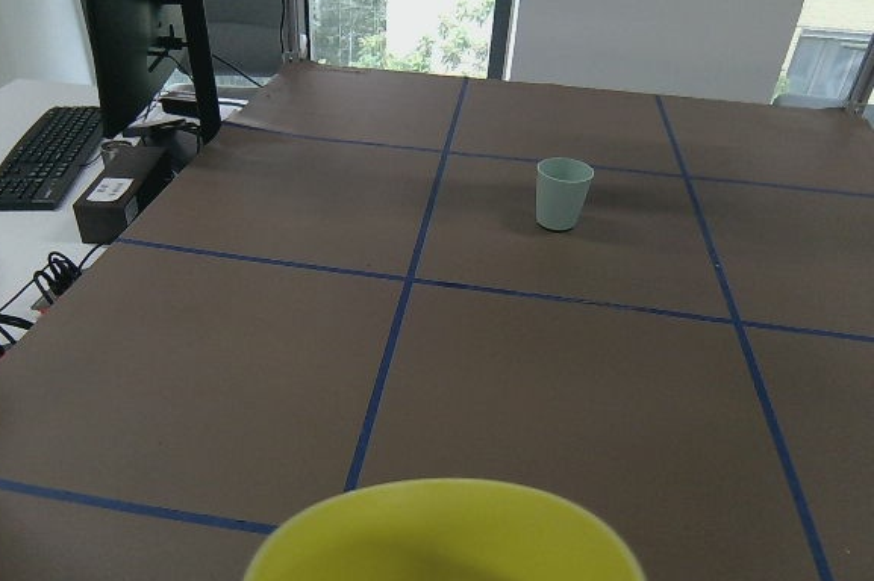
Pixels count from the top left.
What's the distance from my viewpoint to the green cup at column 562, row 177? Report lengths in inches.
Roughly 39.7 inches.
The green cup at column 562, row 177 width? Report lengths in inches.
Roughly 2.6 inches.
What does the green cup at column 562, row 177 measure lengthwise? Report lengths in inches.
Roughly 4.1 inches.
